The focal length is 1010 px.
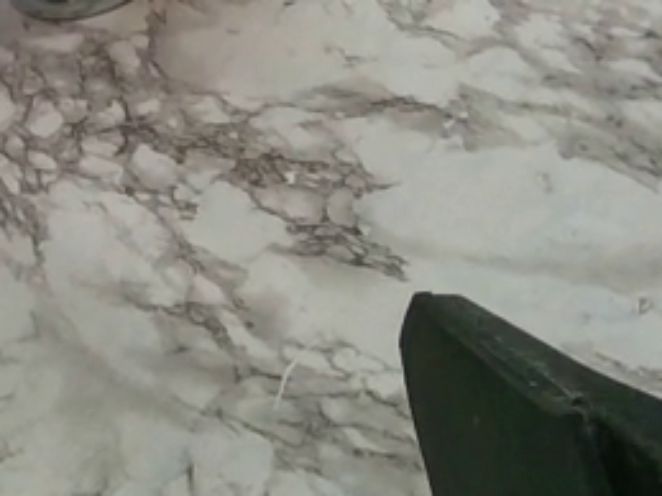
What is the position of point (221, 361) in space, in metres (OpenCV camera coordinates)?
(-0.054, 0.055, 0.488)

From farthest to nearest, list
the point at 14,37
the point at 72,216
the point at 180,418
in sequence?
the point at 14,37
the point at 72,216
the point at 180,418

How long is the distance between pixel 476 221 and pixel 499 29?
128 mm

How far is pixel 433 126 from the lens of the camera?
54.2 cm

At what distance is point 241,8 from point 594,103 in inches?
8.85

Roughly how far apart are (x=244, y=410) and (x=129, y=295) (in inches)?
3.79

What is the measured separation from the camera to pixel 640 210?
0.490 m

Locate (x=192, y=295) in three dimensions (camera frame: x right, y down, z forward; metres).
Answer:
(-0.071, 0.024, 0.514)

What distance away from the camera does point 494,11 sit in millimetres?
579

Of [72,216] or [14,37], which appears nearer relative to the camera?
[72,216]

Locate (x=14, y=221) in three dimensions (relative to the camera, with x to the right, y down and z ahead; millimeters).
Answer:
(-185, -15, 569)

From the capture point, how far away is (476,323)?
5.12 inches

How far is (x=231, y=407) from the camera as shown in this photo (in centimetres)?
47.4

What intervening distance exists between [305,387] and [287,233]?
8.8 centimetres

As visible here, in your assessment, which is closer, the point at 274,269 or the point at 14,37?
the point at 274,269

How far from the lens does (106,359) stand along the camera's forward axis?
0.502 metres

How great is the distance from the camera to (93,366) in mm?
502

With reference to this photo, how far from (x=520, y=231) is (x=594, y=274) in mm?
40

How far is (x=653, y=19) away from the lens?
55.2 centimetres

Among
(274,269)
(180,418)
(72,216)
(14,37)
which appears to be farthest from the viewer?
(14,37)

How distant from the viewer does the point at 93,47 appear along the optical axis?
0.640m

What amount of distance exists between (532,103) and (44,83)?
0.303 m

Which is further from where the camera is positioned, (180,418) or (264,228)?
(264,228)
